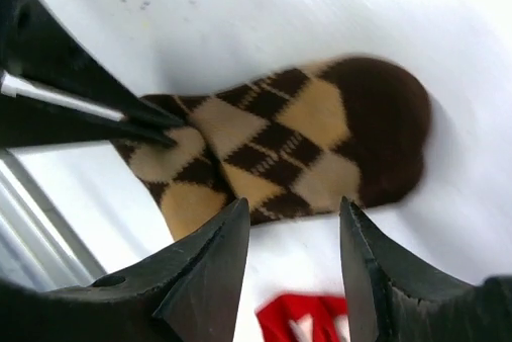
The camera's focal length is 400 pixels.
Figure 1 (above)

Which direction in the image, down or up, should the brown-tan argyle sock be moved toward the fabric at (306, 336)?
Down.
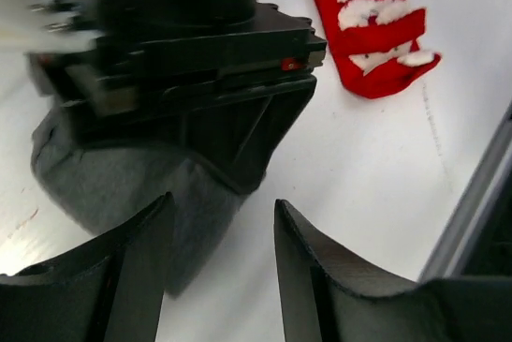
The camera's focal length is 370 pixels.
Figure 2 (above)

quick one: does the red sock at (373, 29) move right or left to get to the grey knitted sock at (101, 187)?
Left.
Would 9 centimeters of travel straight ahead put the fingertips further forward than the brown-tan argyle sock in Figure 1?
Yes.
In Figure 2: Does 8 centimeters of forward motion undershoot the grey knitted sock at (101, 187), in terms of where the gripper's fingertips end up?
No.
